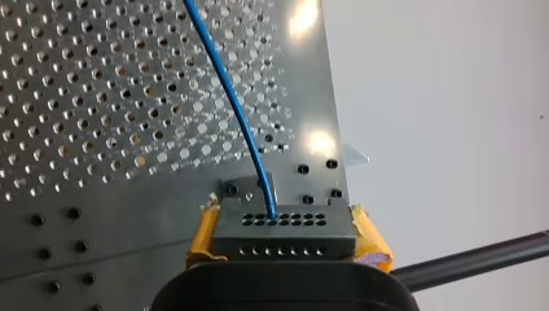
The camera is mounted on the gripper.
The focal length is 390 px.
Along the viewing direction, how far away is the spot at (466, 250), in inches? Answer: Estimated at 18.4 inches.
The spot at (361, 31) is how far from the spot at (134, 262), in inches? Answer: Just about 12.4 inches.
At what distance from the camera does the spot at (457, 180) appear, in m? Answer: Depth: 0.443 meters.
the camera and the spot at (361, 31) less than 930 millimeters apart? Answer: Yes
